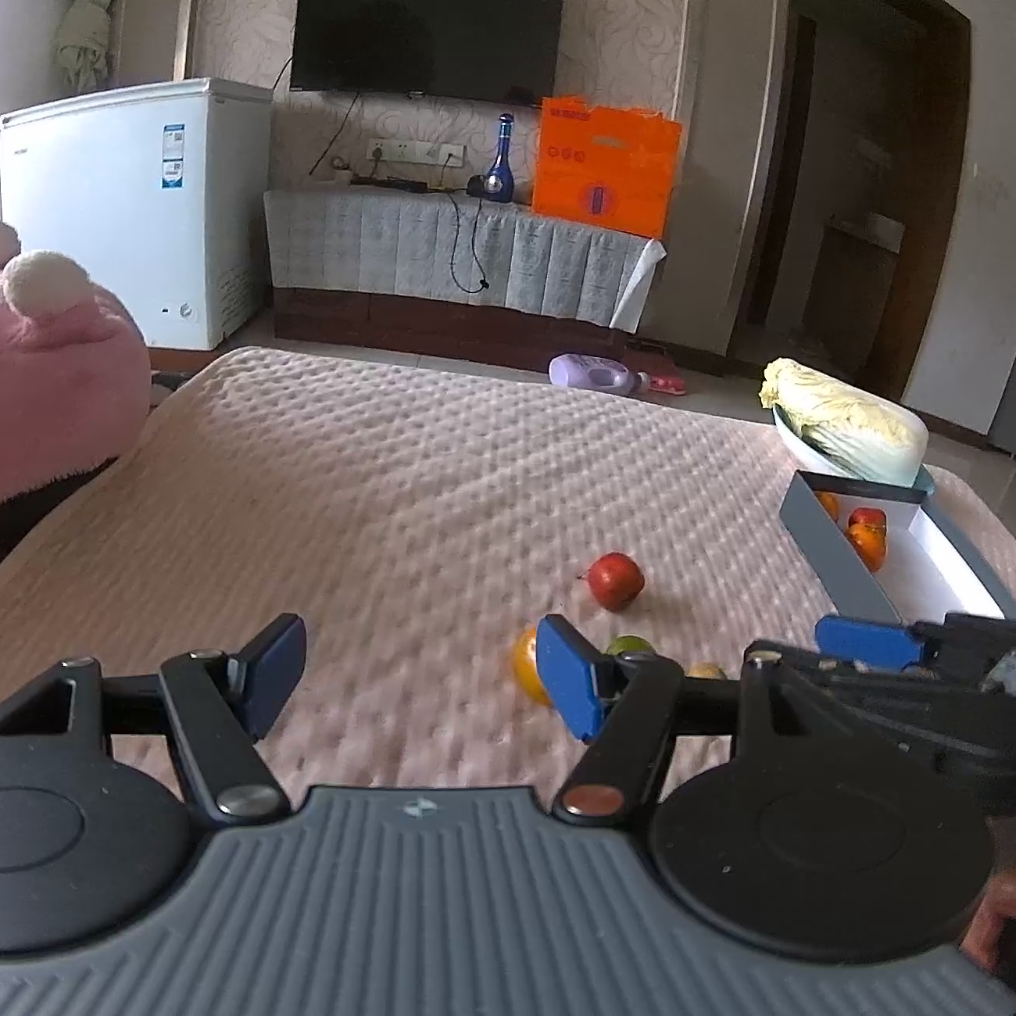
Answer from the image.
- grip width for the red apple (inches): 1.2
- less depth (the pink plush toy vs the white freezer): pink plush toy
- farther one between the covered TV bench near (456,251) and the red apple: covered TV bench
